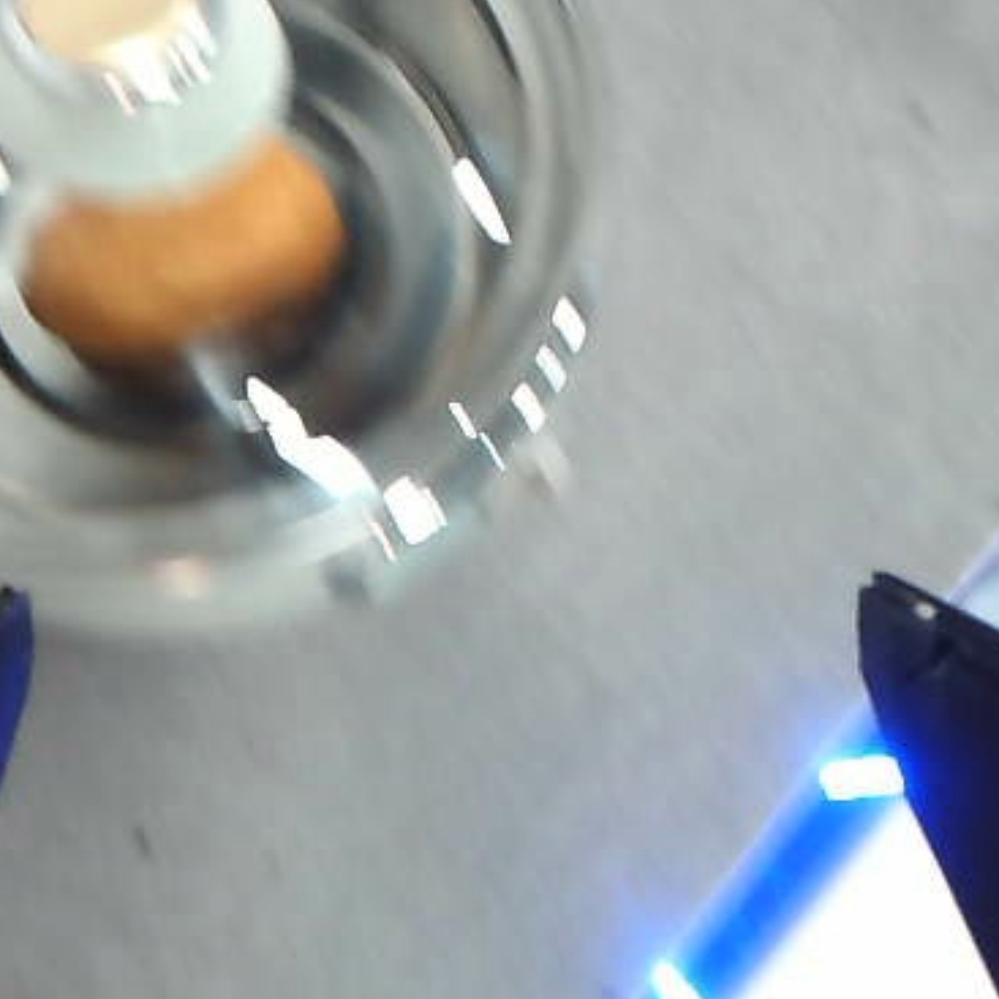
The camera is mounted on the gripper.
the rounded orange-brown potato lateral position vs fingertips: Left: 0.08 meters
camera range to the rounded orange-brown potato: 0.35 meters
